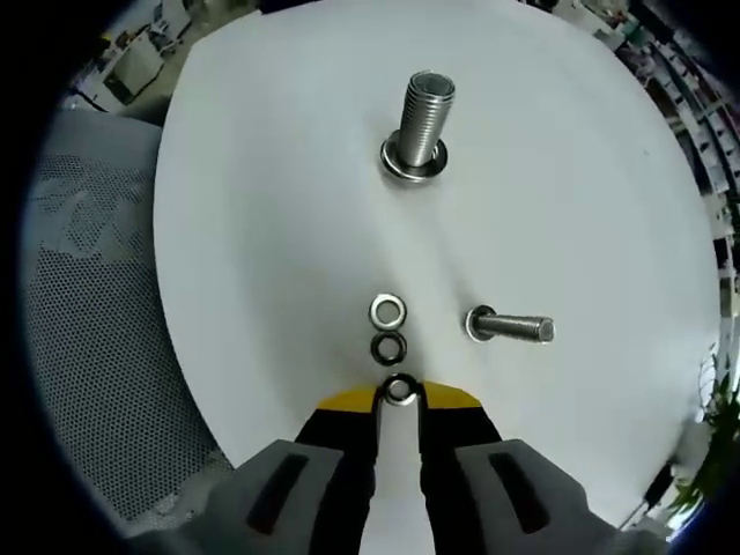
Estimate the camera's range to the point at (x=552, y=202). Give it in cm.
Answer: It's roughly 14.5 centimetres from the lens.
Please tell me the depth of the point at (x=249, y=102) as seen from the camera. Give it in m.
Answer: Roughly 0.140 metres from the viewpoint.
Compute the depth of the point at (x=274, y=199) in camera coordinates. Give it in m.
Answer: About 0.132 metres.
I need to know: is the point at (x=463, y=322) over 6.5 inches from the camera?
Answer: No
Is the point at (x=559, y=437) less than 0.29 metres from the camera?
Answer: Yes
